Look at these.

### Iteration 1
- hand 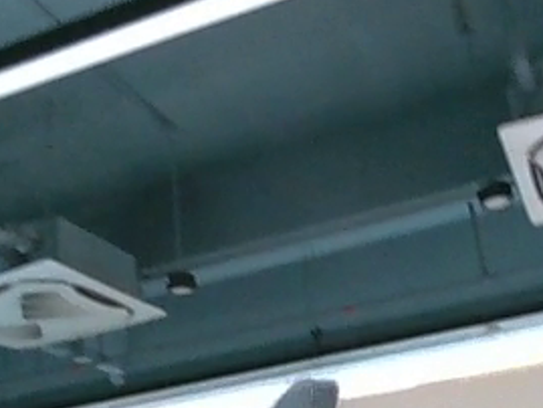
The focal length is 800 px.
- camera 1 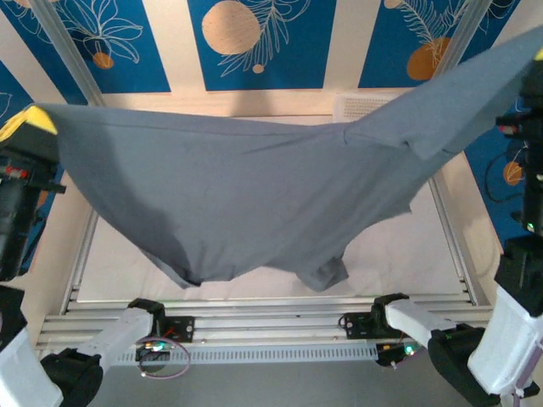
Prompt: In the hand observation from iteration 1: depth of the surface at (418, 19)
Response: 3.0 meters

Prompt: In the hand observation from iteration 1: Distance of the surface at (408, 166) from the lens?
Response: 3.5 meters


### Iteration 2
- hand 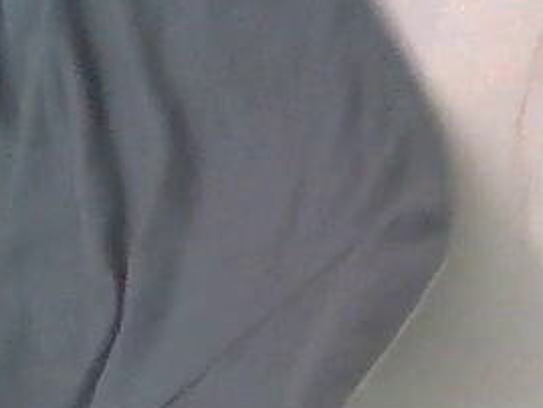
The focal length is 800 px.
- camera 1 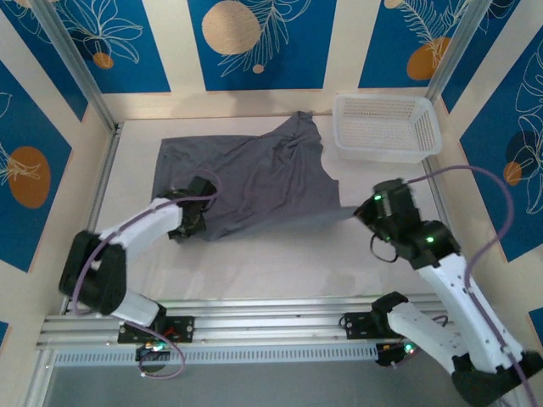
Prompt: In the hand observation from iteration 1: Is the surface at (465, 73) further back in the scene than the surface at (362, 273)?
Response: no

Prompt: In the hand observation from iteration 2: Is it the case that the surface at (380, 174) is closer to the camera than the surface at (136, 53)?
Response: yes

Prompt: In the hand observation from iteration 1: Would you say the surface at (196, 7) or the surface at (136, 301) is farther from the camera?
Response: the surface at (136, 301)

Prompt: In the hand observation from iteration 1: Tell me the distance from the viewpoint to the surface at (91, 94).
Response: 3.4 meters

